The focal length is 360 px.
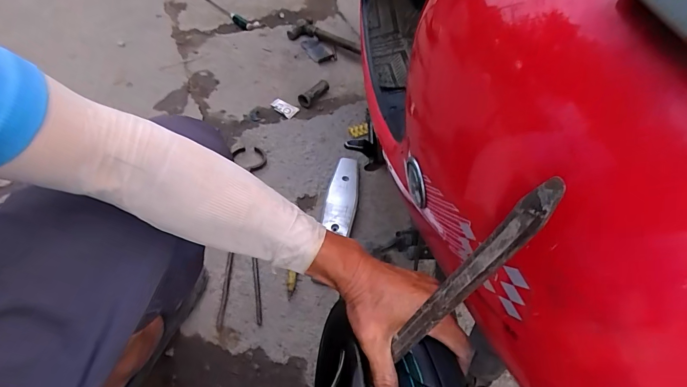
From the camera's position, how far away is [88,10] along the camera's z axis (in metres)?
1.203

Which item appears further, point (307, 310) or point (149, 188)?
point (307, 310)

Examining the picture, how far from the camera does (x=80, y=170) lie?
0.930 ft

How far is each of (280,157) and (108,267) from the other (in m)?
0.616

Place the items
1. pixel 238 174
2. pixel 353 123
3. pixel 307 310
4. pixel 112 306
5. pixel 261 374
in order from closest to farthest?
1. pixel 238 174
2. pixel 112 306
3. pixel 261 374
4. pixel 307 310
5. pixel 353 123

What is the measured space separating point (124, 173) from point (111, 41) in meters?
1.068

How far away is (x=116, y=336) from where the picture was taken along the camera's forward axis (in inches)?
16.09

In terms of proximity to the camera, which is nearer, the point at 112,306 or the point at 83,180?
the point at 83,180

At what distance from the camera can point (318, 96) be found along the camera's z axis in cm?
110.9

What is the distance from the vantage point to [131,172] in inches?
12.03

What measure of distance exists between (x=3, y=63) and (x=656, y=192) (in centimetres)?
47.0

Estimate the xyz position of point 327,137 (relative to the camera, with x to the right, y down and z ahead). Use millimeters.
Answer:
(-46, -161, 1036)

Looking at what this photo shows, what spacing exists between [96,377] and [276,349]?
340 millimetres

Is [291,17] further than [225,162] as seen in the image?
Yes

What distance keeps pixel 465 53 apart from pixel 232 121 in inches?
30.55

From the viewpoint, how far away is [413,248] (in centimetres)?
56.5

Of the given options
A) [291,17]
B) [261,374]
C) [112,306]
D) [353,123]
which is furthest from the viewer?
[291,17]

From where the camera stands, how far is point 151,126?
32.2cm

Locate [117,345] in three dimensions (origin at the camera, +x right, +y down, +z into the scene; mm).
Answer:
(-259, 174, 413)

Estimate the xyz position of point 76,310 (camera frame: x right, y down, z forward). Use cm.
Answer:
(-27.6, 12.1, 37.3)

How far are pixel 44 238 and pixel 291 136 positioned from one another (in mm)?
714

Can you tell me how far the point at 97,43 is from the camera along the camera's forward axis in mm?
1118

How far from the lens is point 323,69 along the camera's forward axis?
4.029ft
